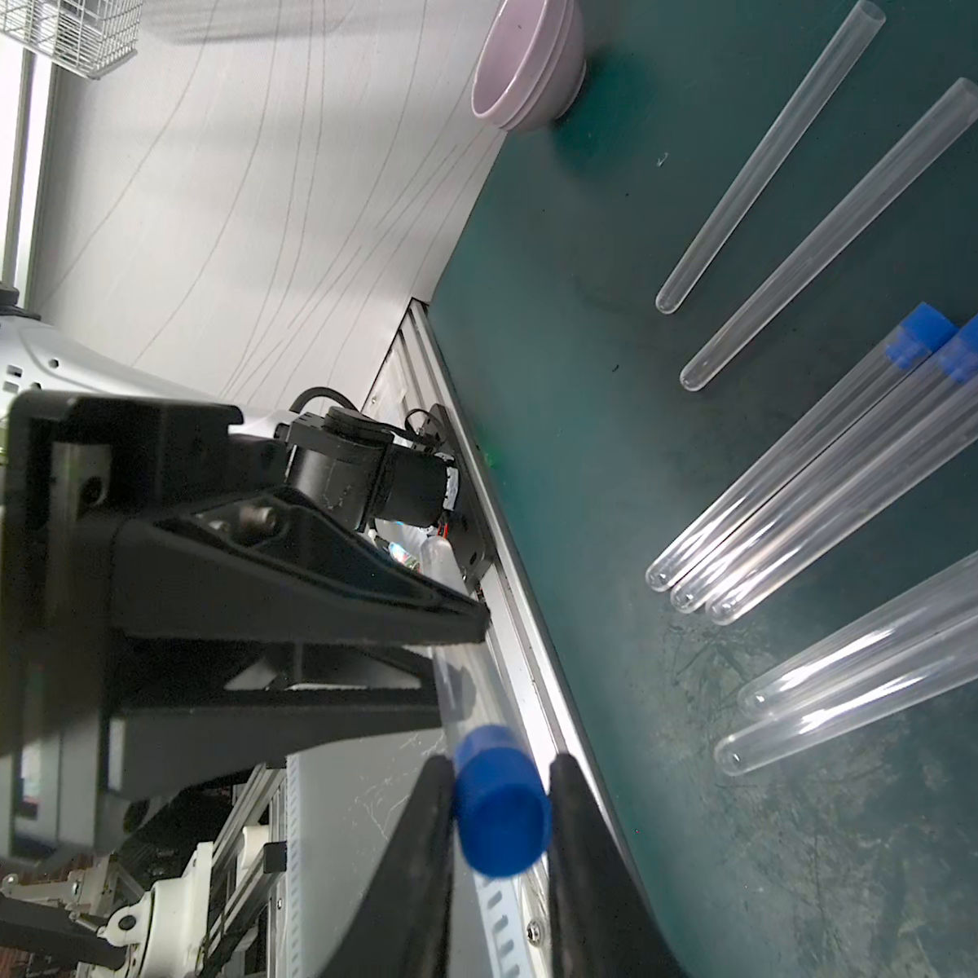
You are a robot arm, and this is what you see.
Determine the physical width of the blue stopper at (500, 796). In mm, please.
14mm.

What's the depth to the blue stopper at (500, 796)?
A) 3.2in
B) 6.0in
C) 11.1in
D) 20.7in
A

